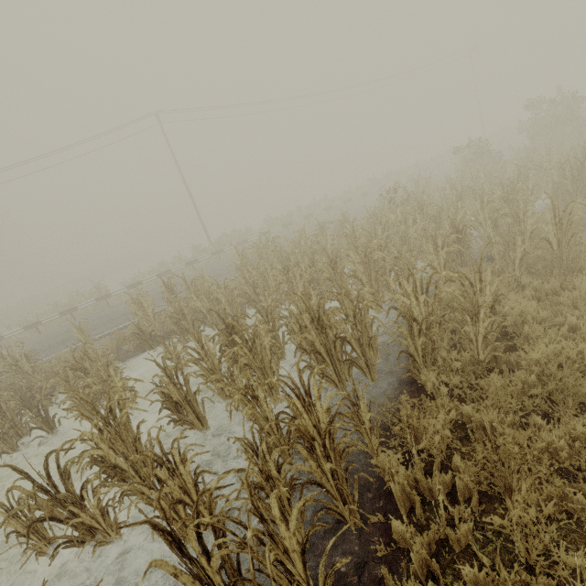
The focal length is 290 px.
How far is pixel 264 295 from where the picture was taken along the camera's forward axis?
8.17 meters

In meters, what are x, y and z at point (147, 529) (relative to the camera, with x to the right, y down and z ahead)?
(-2.01, 3.28, 4.06)

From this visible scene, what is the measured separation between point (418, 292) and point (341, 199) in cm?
2492

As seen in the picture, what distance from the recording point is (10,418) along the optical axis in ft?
23.6

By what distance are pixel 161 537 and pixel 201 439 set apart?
11.2 ft

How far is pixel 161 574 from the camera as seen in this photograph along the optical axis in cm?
343

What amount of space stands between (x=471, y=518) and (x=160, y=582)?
11.3ft

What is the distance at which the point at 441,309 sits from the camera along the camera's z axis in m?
5.80

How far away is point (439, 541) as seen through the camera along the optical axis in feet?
8.90

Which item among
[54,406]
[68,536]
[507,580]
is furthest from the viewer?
[54,406]

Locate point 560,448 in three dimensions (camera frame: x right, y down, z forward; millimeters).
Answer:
(2648, 1534, 2896)

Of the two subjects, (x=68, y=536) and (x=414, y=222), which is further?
(x=414, y=222)

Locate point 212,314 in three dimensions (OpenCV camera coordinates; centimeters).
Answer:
(-264, 71, 965)

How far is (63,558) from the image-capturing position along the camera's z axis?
4191mm

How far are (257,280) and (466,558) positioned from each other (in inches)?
301

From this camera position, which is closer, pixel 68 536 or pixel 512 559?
pixel 512 559

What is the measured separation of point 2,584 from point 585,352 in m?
8.38

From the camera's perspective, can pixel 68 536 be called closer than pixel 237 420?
Yes

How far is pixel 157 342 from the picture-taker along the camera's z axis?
1041 centimetres

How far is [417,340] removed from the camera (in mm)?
3988

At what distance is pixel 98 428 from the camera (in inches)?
154

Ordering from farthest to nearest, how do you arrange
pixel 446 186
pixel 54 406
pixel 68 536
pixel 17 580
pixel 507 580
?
pixel 446 186
pixel 54 406
pixel 17 580
pixel 68 536
pixel 507 580
